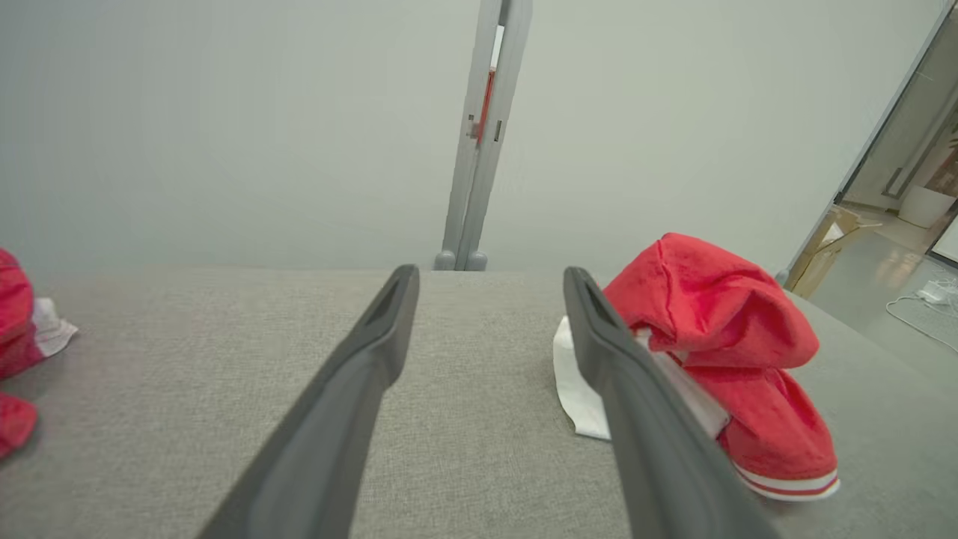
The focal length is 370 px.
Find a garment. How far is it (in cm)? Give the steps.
Location: (718, 360)
Edge pixels: (709, 393), (806, 319)
Span in pixels = sqrt((806 - 709)**2 + (393 - 319)**2) = 122 px
True span ~ 7.4 cm
Distance = focal length * true span / span in pixels = 370 * 7.4 / 122 = 22.4 cm
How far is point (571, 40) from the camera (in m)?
0.593
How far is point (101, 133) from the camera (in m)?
0.492
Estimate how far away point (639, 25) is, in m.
0.606
